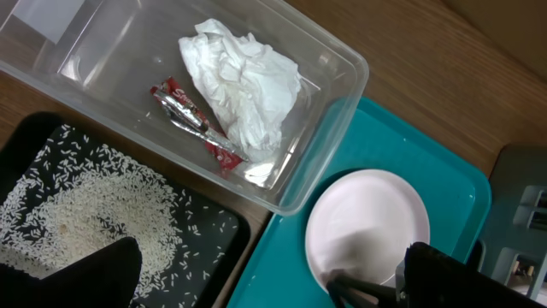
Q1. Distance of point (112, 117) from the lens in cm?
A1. approximately 31.9 centimeters

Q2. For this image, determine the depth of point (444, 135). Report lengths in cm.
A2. approximately 43.0 centimeters

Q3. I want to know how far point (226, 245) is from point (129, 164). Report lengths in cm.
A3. approximately 15.5 centimeters

